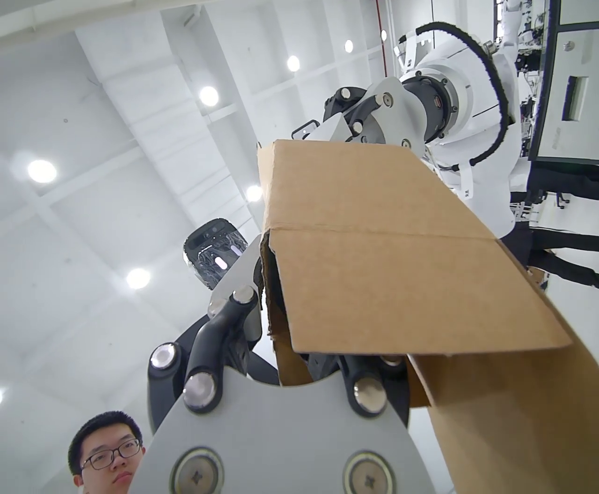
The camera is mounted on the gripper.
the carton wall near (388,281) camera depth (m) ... 0.07
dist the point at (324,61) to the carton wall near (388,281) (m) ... 6.05
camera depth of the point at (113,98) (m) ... 2.58
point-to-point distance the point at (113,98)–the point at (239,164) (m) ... 1.87
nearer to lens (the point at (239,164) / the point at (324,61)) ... point at (239,164)
